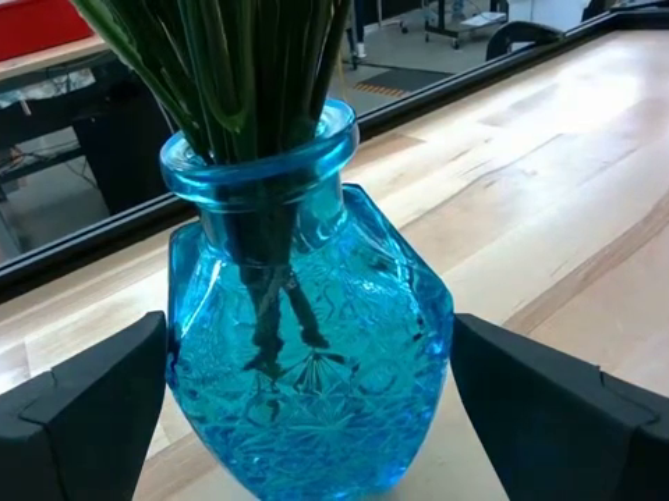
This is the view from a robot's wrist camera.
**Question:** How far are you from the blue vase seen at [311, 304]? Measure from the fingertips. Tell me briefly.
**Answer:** Straight-line range from the fingertips to the blue vase seen at [311, 304]: 0.017 metres.

